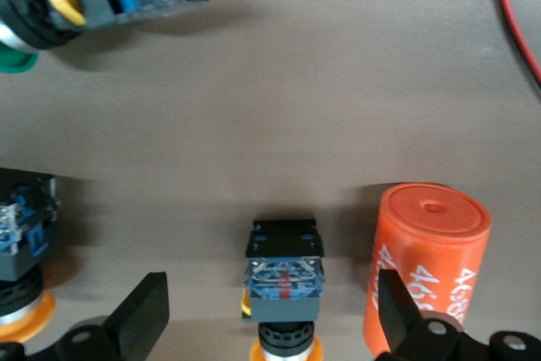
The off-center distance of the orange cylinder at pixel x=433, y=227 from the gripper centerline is 66 mm to the right.
